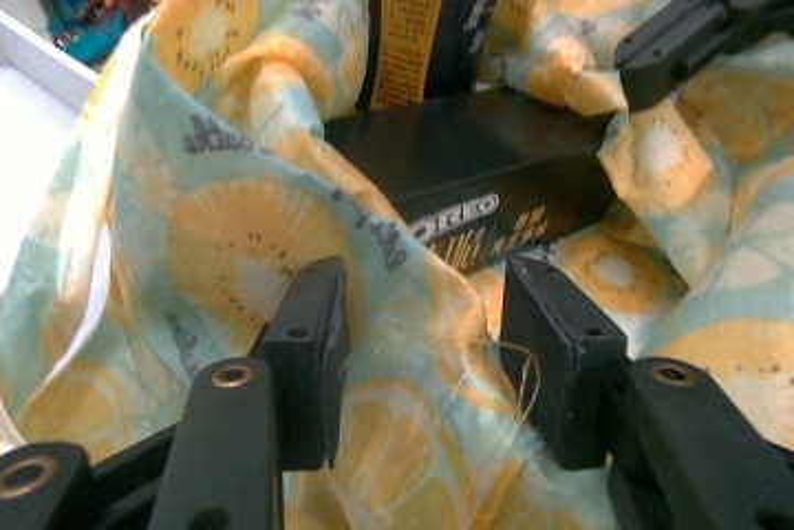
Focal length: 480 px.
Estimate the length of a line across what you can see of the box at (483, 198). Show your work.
Physical size ≈ 6.7 cm
Edges: (462, 95), (496, 259)
Size in the image = √((496 - 462)² + (259 - 95)²) = 167 px
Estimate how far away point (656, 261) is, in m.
0.218
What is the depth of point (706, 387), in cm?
6.5
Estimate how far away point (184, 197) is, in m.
0.096
